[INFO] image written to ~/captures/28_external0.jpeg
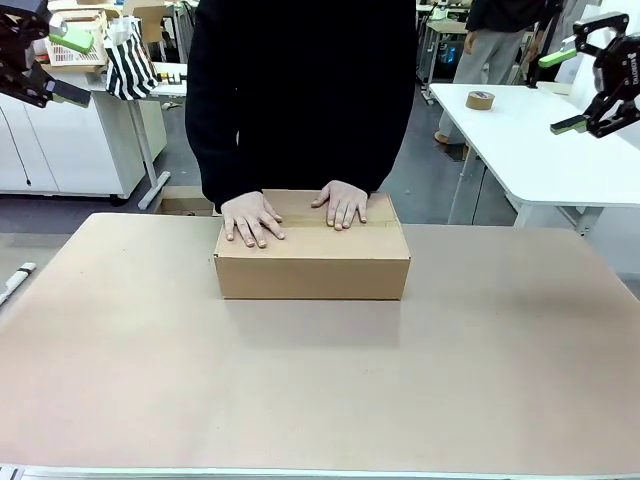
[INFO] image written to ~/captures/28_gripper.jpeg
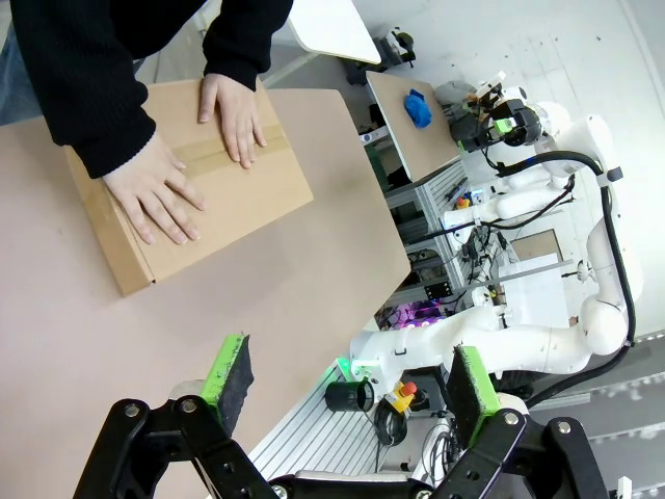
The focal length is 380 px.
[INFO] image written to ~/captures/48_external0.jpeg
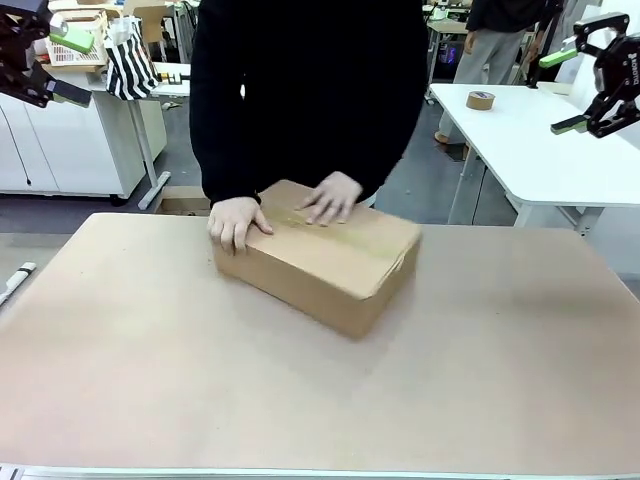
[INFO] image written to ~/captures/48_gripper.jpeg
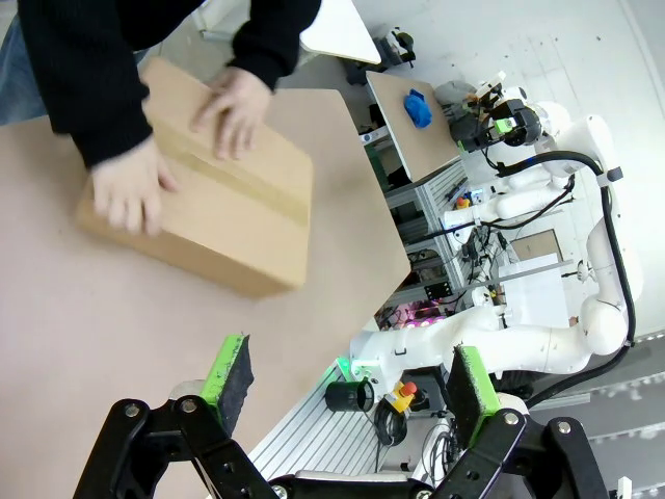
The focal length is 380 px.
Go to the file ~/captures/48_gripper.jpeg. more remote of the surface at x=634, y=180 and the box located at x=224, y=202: surface at x=634, y=180
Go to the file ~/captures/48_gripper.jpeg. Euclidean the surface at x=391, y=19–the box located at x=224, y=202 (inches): 123.3
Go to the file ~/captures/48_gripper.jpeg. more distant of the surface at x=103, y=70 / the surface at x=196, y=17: surface at x=196, y=17
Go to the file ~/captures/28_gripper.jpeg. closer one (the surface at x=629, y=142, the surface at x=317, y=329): surface at x=317, y=329
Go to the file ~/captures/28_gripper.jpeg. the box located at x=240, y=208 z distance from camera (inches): 21.0
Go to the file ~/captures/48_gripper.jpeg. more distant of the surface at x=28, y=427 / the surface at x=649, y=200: surface at x=649, y=200
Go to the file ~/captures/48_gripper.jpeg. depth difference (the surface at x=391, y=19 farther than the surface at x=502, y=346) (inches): 81.4
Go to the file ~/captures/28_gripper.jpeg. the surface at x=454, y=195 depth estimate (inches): 82.7
